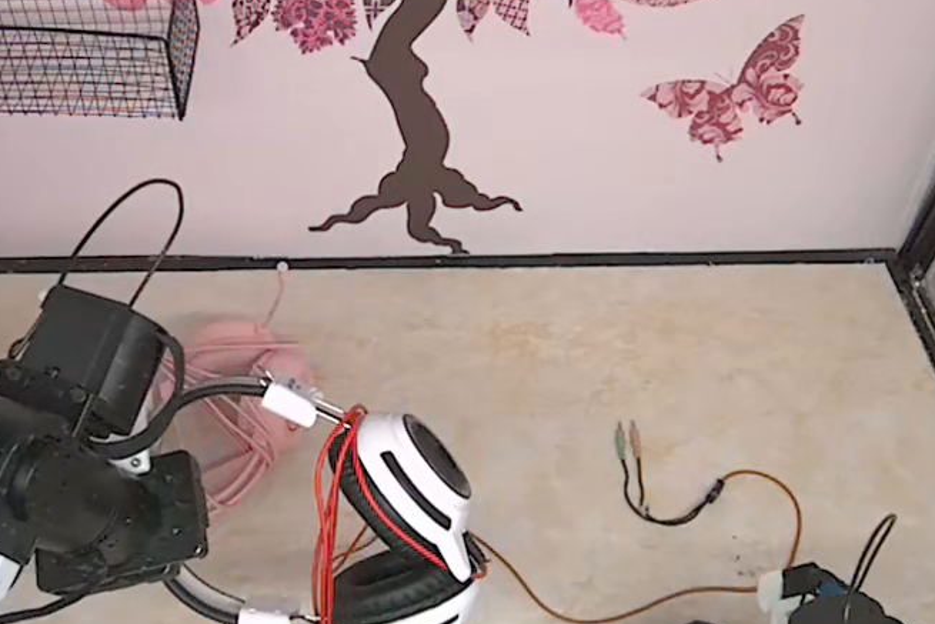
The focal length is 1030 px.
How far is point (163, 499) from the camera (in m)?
0.61
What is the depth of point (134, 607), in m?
0.97
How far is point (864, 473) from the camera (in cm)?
104.9
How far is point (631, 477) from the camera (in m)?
1.04
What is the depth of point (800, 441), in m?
1.08
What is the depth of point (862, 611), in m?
0.64
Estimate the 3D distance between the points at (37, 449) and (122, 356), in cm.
9.8
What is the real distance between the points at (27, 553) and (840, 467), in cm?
86.1
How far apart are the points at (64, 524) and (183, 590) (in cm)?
19.5
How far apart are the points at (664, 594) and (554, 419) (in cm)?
21.6
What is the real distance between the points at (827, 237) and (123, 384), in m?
1.02
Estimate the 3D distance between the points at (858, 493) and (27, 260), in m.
0.96
